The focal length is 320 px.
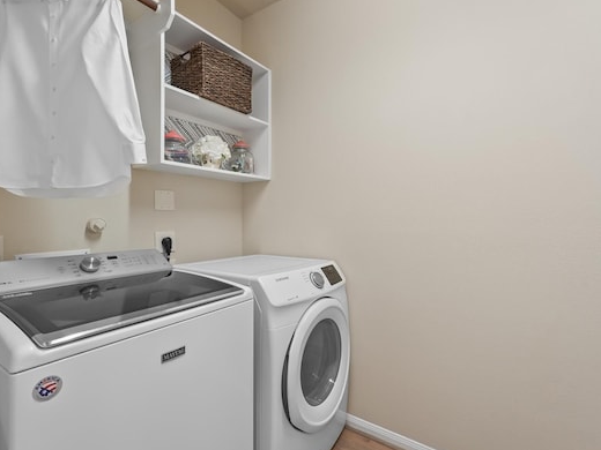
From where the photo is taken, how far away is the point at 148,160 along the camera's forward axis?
4.88 ft

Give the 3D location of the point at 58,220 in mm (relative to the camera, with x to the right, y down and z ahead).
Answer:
(-1025, -17, 1389)

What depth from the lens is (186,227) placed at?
190 cm

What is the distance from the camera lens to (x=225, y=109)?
5.81 feet

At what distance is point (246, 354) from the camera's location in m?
1.20

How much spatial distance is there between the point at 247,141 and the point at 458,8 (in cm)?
137

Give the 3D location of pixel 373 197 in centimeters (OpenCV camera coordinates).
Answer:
(39, -14, 168)

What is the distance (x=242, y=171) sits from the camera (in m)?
1.99

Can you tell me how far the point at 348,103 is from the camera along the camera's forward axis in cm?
177

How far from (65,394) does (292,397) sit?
82 cm

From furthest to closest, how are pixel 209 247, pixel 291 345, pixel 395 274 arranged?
pixel 209 247, pixel 395 274, pixel 291 345

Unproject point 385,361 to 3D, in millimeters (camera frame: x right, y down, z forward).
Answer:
(443, 711, 1657)

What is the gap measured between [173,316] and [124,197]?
2.97 feet

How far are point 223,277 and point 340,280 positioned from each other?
2.04ft

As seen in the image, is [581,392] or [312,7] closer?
[581,392]

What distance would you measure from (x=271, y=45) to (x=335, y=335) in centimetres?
183

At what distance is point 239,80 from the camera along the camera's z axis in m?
1.84

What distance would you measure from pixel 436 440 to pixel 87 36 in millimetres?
2193

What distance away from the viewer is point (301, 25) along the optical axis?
194 centimetres

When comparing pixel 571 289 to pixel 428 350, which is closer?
pixel 571 289

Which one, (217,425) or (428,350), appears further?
(428,350)

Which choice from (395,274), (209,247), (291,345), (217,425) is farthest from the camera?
(209,247)

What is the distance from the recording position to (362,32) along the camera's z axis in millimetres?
1711
